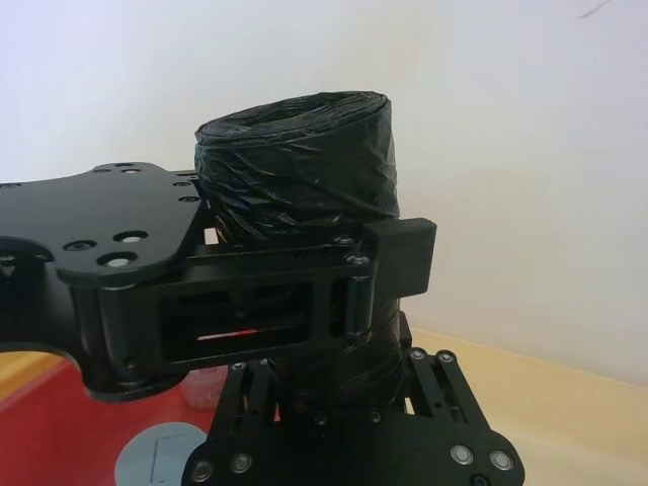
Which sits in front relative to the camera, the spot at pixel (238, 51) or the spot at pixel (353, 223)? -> the spot at pixel (353, 223)
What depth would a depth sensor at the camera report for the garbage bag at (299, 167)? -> ~9.4 centimeters
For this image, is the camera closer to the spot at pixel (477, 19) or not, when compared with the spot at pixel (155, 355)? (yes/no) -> no
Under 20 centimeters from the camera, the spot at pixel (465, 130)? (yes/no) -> no
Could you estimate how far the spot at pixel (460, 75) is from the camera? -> ~34.5 centimeters
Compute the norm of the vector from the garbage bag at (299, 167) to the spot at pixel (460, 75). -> ~30.8 centimeters
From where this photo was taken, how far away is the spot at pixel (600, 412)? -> ~34.5 centimeters
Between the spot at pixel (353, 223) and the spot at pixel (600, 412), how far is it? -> ~37.0 centimeters
